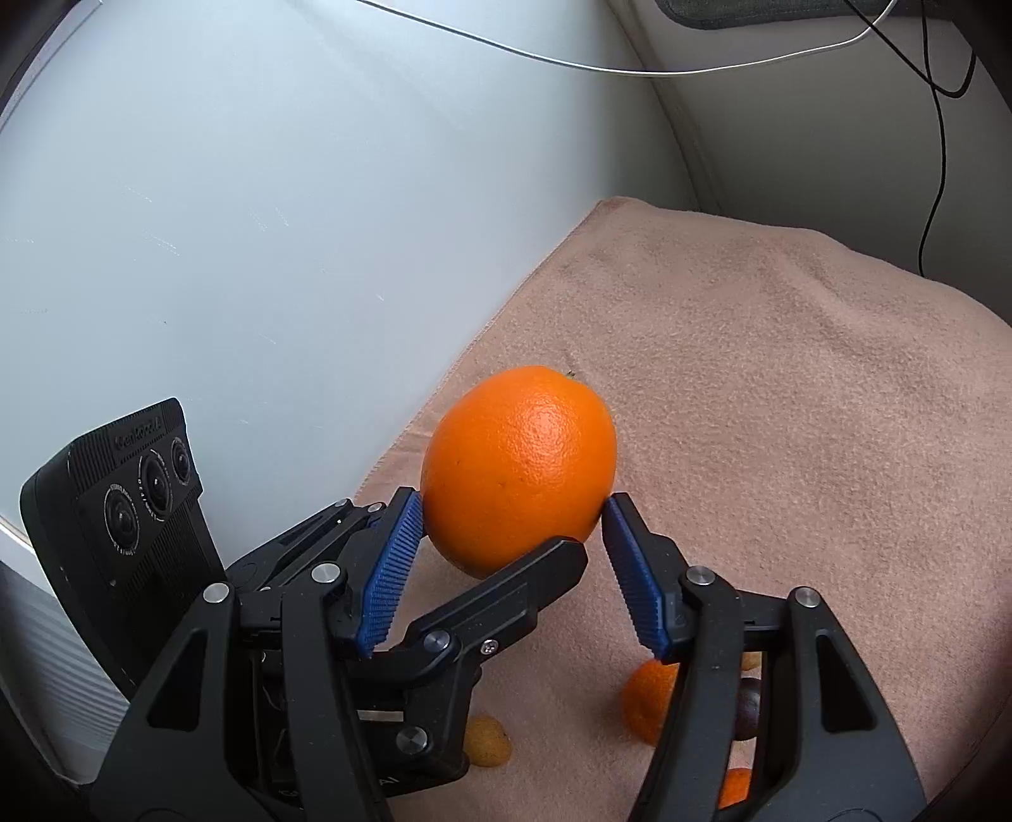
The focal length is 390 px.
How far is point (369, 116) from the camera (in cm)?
16.4
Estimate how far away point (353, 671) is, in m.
0.071
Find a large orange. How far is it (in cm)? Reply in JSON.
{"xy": [518, 466], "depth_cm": 10.5}
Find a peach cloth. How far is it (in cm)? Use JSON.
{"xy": [809, 403], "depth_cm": 13.3}
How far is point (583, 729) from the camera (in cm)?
11.5
